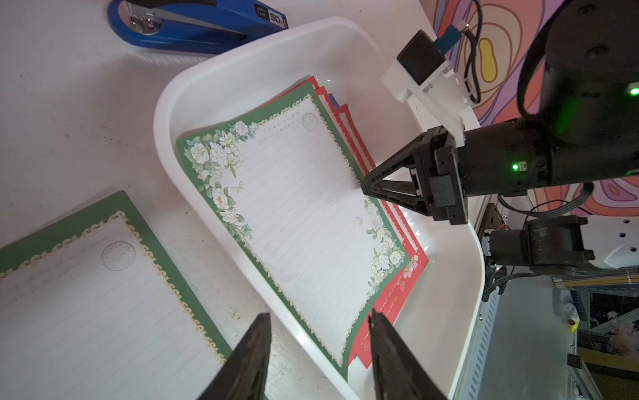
closer to viewer the spot at (270, 330) vs the spot at (348, 37)	spot at (270, 330)
viewer distance to the spot at (179, 289) (cm)	18
more distant: the spot at (468, 171) or the spot at (357, 226)	spot at (357, 226)
the spot at (531, 380) observed depth (cm)	48
measured depth of the spot at (443, 276) (cm)	33
real distance the spot at (179, 289) to the spot at (348, 37) (cm)	28
